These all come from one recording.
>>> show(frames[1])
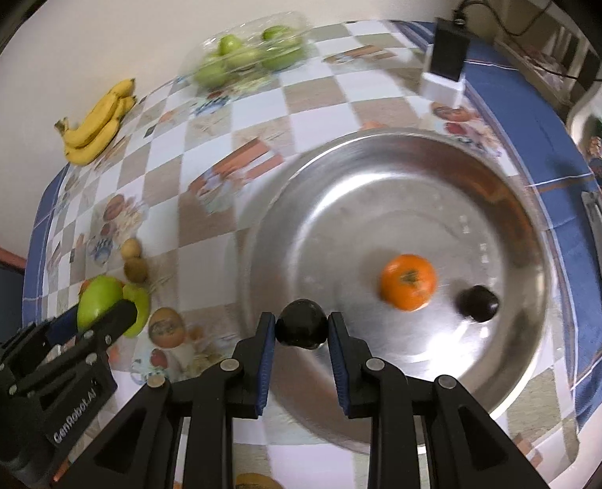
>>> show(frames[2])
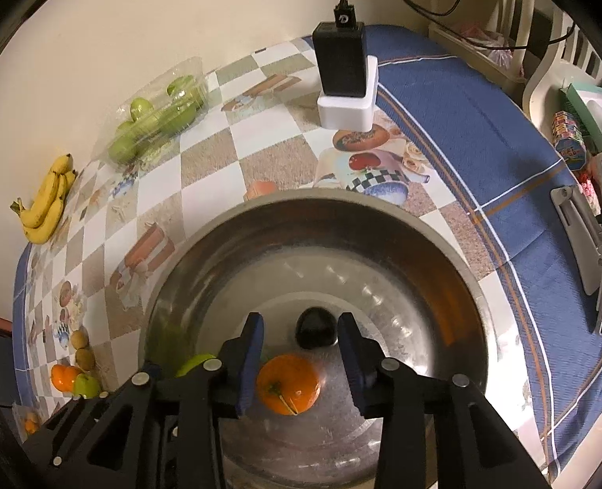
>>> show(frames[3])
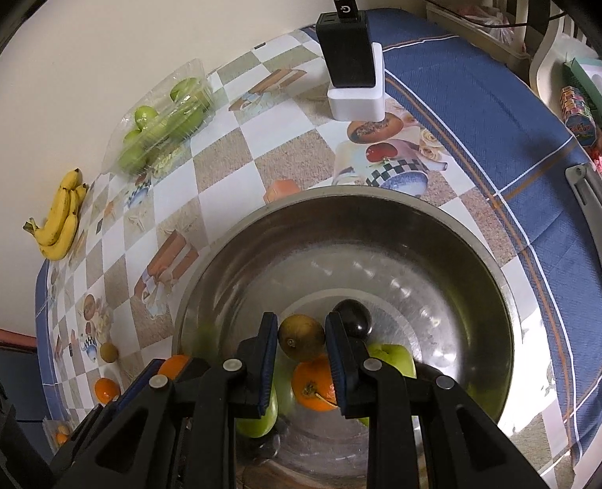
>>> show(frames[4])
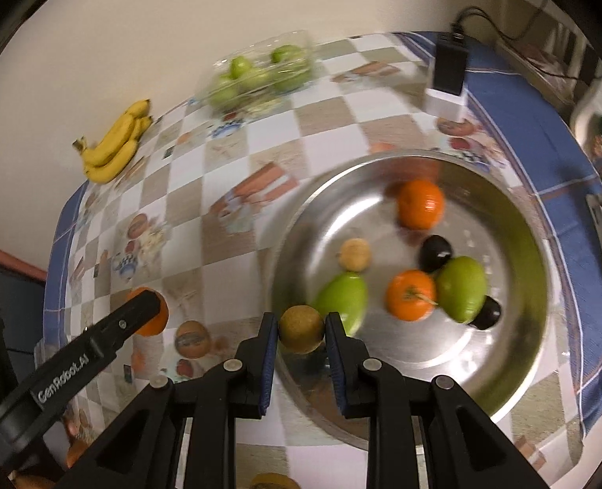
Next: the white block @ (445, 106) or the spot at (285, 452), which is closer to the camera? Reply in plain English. Weighing the white block @ (445, 106) against the spot at (285, 452) for camera distance, the nearer is the spot at (285, 452).
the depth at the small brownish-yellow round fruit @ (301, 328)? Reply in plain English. Looking through the camera, the small brownish-yellow round fruit @ (301, 328) is about 4.6 in away.
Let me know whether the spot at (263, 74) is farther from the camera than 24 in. No
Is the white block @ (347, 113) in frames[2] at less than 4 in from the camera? No
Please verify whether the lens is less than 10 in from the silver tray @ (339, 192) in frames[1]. Yes
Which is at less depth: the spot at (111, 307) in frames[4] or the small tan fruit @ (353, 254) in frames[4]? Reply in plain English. Between the spot at (111, 307) in frames[4] and the small tan fruit @ (353, 254) in frames[4], the one that comes first in depth is the small tan fruit @ (353, 254) in frames[4].
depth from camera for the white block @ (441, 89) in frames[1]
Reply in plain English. From the lens, the white block @ (441, 89) in frames[1] is about 7.5 in away.
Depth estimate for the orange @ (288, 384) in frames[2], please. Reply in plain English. The orange @ (288, 384) in frames[2] is at a depth of 4.5 in.
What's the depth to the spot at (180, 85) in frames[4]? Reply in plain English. The spot at (180, 85) in frames[4] lies at roughly 14.8 in from the camera.
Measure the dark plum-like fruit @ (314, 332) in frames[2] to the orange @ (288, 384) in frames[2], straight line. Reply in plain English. The distance separating the dark plum-like fruit @ (314, 332) in frames[2] and the orange @ (288, 384) in frames[2] is roughly 1.3 in.
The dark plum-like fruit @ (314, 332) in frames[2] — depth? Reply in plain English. The estimated depth of the dark plum-like fruit @ (314, 332) in frames[2] from the camera is 5.2 in.
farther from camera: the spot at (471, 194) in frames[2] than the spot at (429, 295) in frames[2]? Yes
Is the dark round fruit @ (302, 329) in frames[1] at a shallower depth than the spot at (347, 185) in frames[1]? Yes
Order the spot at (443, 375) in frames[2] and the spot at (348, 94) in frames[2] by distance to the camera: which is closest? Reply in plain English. Between the spot at (443, 375) in frames[2] and the spot at (348, 94) in frames[2], the one more in the foreground is the spot at (443, 375) in frames[2].
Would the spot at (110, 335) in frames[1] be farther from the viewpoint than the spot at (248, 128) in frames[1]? No
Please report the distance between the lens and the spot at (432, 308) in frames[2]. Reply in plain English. The distance between the lens and the spot at (432, 308) in frames[2] is 5.3 in.
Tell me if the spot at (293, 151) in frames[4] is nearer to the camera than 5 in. No
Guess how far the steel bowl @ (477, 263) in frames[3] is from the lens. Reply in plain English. From the look of it, the steel bowl @ (477, 263) in frames[3] is 4.4 in from the camera.
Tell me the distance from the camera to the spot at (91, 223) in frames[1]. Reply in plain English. The estimated depth of the spot at (91, 223) in frames[1] from the camera is 10.8 in.
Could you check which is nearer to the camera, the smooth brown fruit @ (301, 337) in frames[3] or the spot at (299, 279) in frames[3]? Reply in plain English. Between the smooth brown fruit @ (301, 337) in frames[3] and the spot at (299, 279) in frames[3], the lens is nearest to the smooth brown fruit @ (301, 337) in frames[3].
